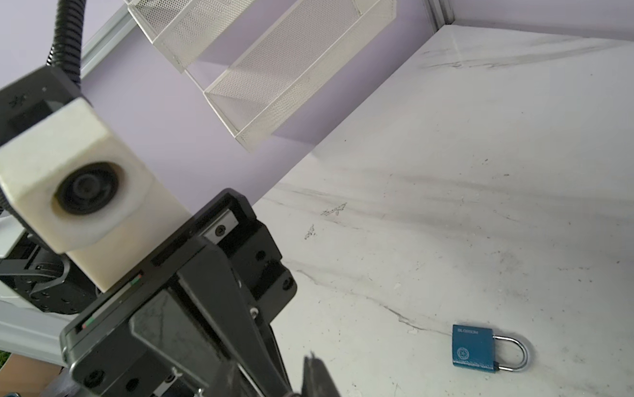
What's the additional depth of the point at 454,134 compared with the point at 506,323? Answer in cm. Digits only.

17.1

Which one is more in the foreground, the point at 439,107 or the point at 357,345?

point at 357,345

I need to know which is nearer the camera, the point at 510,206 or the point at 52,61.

point at 52,61

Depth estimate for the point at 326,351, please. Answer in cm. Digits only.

42.7

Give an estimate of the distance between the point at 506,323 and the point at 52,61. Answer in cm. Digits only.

41.2

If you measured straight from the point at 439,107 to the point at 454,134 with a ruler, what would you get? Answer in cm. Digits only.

7.2

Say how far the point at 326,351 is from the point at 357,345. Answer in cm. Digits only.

4.3

